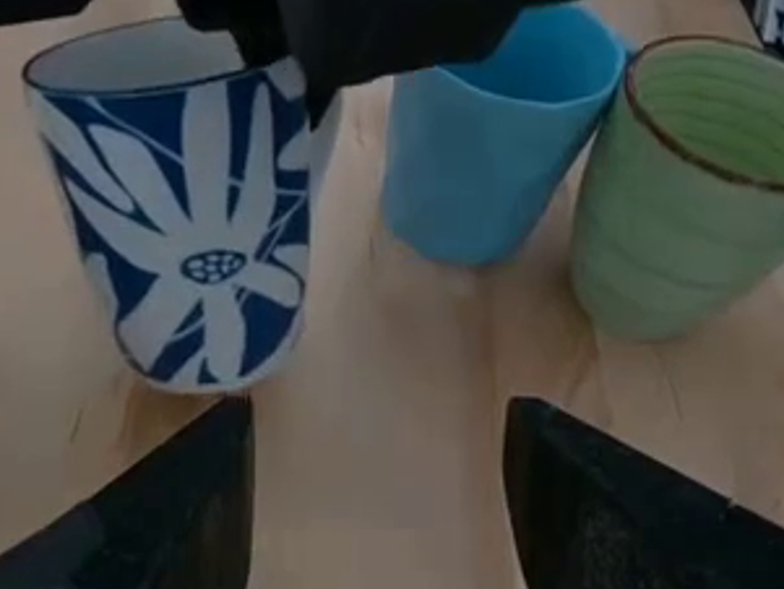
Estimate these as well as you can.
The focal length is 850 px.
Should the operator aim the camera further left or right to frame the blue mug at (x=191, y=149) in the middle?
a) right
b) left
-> b)
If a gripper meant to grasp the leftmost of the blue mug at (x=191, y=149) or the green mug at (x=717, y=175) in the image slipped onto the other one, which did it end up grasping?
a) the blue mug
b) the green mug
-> b)
